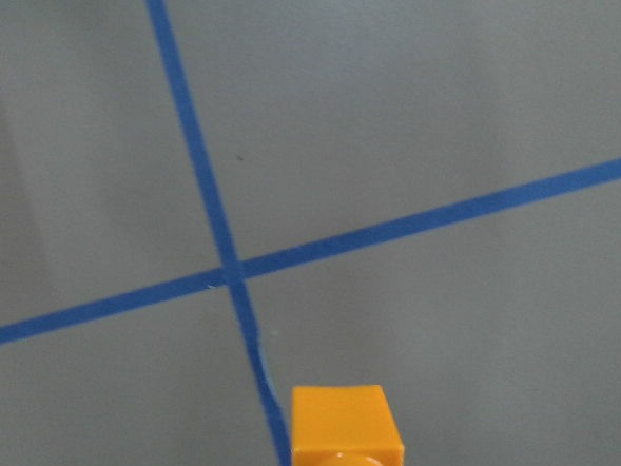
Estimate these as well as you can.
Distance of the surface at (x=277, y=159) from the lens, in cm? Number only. 25.5
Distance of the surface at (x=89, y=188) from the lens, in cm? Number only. 26.4
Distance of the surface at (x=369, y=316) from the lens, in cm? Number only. 25.7
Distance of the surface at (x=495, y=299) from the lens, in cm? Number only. 25.1
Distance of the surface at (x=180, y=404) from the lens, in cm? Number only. 26.7
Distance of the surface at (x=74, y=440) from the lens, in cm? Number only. 27.3
